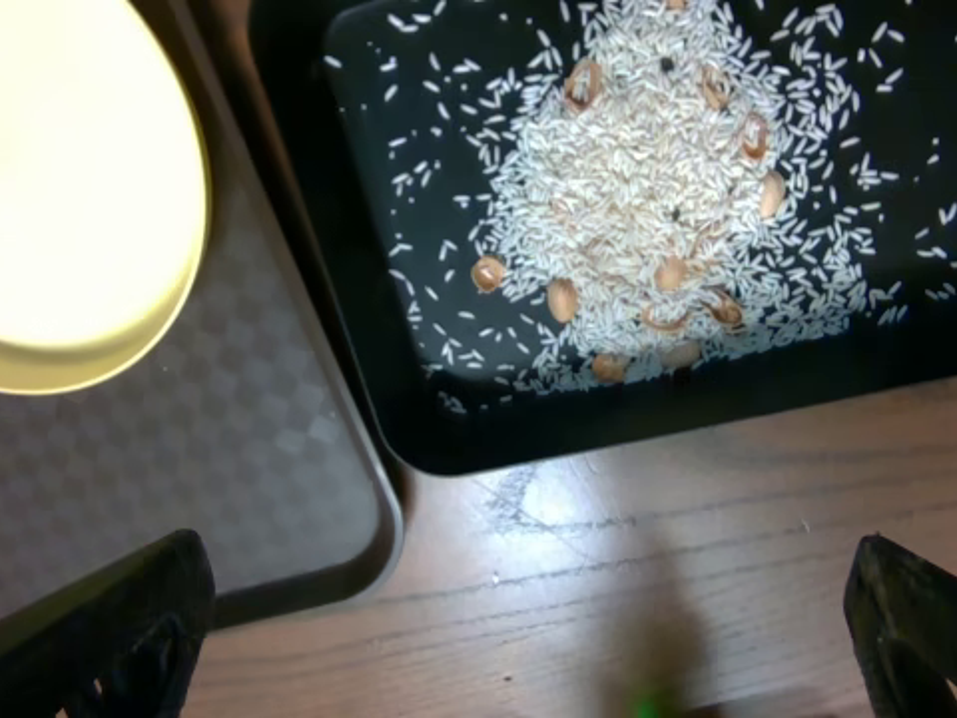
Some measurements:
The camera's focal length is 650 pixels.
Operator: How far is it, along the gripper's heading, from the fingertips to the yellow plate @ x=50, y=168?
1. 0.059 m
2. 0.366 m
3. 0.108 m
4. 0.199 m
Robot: 4.
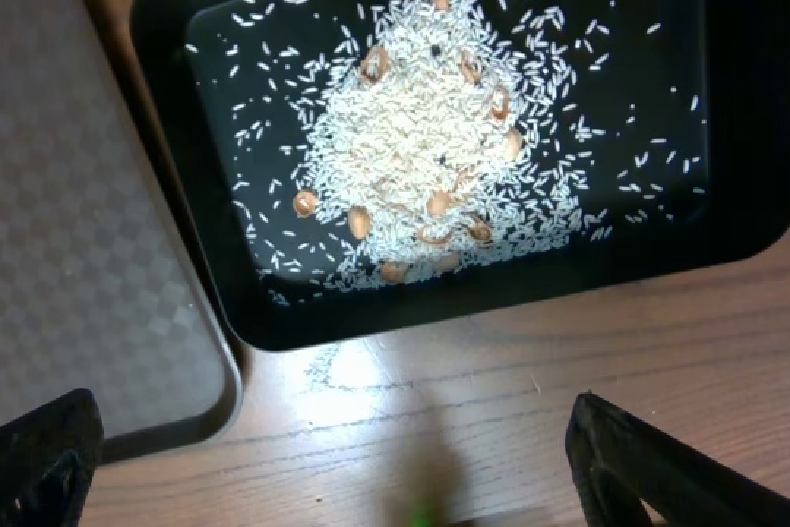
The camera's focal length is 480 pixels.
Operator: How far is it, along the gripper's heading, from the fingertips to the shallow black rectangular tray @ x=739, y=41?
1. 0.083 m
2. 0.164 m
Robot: 2.
